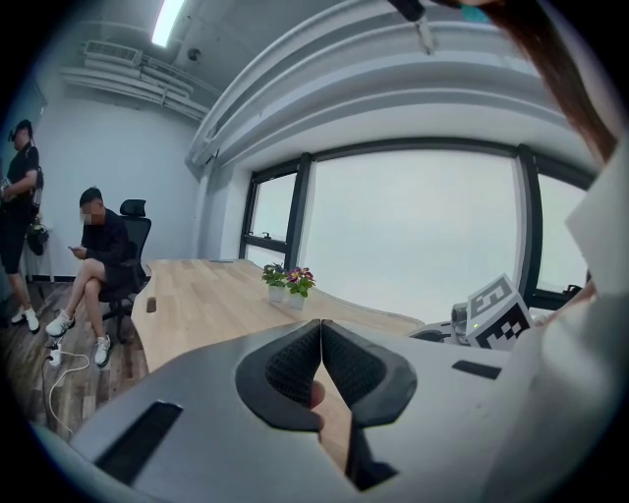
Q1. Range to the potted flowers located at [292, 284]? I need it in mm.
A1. Roughly 501 mm from the viewpoint.

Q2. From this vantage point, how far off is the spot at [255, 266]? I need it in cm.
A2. That's 106.0 cm.

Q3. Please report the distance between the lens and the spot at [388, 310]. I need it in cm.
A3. Somewhere near 89.9 cm.

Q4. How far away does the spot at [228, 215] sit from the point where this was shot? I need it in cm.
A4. Close to 158.1 cm.

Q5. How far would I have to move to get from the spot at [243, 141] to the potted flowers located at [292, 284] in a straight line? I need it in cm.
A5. It's about 176.8 cm.

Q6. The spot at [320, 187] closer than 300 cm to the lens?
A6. Yes

